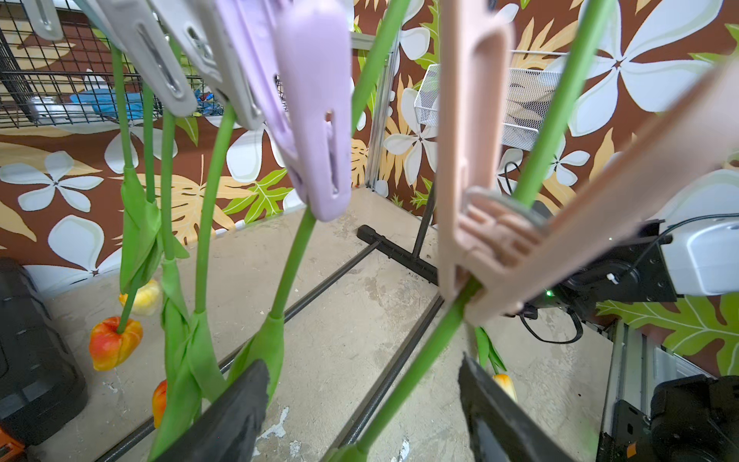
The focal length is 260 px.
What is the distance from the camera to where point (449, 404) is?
375 millimetres

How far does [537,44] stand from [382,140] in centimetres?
45.8

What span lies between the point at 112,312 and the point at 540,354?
72.1 cm

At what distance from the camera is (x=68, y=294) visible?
42.3 centimetres

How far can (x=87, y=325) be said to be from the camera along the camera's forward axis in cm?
38.9

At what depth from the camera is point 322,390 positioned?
36.6 centimetres

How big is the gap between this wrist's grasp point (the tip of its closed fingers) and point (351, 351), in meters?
0.350

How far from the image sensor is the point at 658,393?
30.8 cm

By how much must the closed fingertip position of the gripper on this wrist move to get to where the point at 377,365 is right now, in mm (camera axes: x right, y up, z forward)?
(16, -152, 309)

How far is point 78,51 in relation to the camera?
348 mm

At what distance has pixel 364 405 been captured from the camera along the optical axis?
0.359 meters

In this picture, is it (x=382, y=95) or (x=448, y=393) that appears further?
(x=382, y=95)

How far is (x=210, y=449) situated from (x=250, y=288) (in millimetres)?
465

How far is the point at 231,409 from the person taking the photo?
0.230 feet

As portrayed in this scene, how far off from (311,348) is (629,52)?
68.4cm

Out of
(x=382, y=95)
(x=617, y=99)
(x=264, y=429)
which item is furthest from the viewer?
(x=382, y=95)

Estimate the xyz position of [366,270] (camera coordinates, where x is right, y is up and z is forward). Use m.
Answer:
(-0.001, -0.088, 0.565)

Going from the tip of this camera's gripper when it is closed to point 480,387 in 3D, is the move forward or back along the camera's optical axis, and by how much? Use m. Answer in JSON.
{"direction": "back", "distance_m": 0.017}

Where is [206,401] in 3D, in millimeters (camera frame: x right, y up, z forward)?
(-155, -157, 250)

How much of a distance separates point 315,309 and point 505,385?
0.319m

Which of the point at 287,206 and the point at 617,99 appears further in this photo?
the point at 287,206

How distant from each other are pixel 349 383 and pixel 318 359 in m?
0.058

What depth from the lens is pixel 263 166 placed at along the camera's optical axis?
2.053 ft

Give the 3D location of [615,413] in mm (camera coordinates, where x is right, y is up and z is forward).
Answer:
(381, -268, 397)

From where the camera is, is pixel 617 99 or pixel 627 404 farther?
pixel 617 99

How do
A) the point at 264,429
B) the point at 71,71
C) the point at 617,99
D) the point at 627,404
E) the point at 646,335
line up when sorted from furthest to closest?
the point at 646,335
the point at 617,99
the point at 627,404
the point at 71,71
the point at 264,429

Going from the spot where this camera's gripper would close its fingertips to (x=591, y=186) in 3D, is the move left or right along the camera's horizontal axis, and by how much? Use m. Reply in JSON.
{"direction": "right", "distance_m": 0.048}
